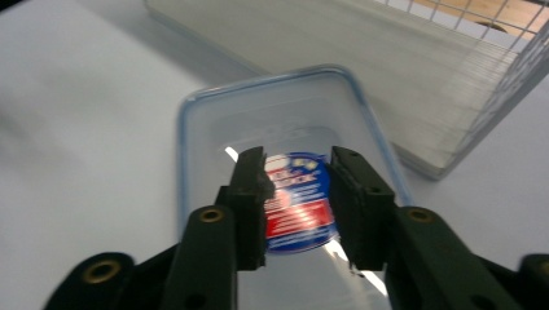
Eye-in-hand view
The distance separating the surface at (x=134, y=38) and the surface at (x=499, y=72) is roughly 39.2 centimeters.
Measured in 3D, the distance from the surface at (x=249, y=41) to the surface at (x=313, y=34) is 7.1 centimeters.
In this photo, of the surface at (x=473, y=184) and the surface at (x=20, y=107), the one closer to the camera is the surface at (x=473, y=184).
